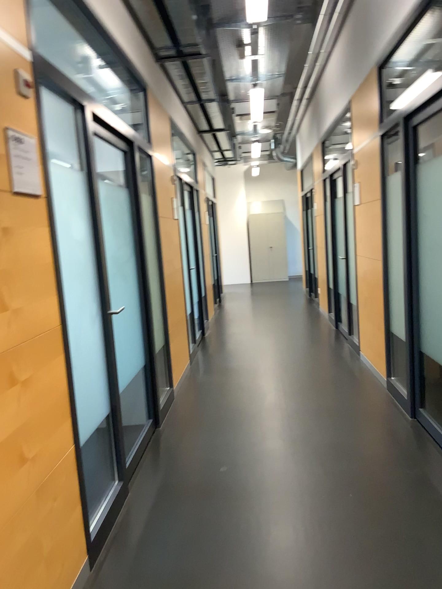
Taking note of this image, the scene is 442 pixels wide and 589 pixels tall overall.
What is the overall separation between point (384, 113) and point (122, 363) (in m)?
2.43

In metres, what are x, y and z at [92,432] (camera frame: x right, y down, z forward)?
(-0.61, 0.66, 2.32)

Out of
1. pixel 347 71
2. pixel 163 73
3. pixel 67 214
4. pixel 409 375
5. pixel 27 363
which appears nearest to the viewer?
pixel 27 363

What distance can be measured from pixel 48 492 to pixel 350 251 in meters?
3.86

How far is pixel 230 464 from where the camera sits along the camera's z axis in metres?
2.95

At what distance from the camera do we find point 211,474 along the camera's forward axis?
2.85 meters

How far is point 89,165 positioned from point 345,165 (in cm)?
305

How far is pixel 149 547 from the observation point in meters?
2.21

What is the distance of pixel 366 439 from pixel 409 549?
108cm

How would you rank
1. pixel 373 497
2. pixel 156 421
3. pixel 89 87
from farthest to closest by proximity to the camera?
1. pixel 89 87
2. pixel 156 421
3. pixel 373 497

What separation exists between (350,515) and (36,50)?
2.47 m

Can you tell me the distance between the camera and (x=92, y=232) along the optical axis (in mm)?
2533

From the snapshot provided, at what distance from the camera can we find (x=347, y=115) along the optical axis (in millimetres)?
4531

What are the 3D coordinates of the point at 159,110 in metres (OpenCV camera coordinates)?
(-0.58, -1.69, 4.54)

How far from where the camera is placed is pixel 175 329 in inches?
171

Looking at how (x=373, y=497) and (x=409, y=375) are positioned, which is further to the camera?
(x=409, y=375)

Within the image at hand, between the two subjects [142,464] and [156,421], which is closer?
[142,464]

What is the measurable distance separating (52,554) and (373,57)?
3.73 metres

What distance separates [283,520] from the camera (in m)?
2.35

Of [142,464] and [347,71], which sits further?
[347,71]

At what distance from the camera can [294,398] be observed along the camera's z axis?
4016mm

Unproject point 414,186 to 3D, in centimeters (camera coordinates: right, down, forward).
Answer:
(124, -68, 316)

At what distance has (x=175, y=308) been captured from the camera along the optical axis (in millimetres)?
4328
